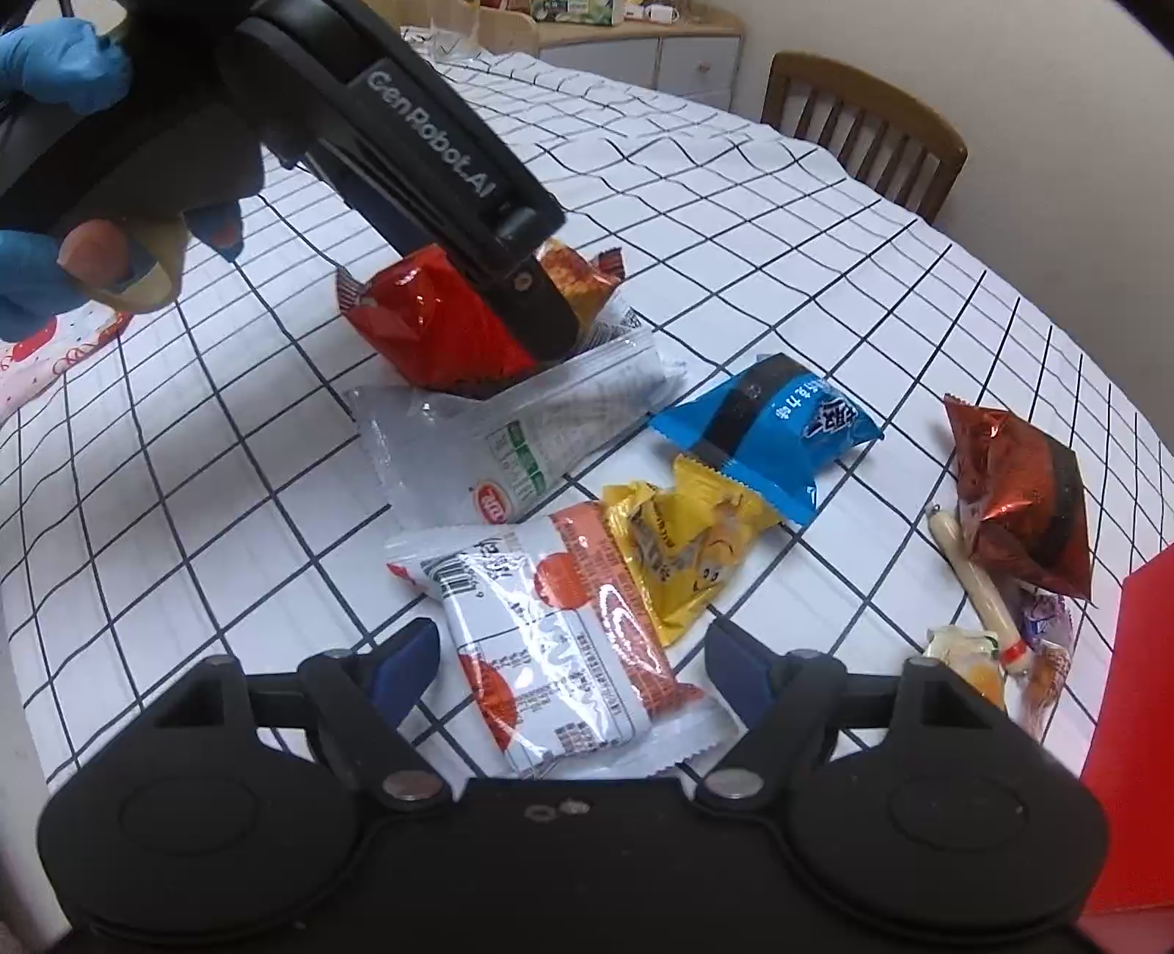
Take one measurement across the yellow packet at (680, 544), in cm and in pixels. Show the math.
True size: about 5.4 cm
Edge pixels: (613, 485), (726, 585)
Size in pixels = sqrt((726 - 613)^2 + (585 - 485)^2) = 151 px
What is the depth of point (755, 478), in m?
0.184
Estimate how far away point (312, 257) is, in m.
0.281
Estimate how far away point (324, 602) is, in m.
0.175
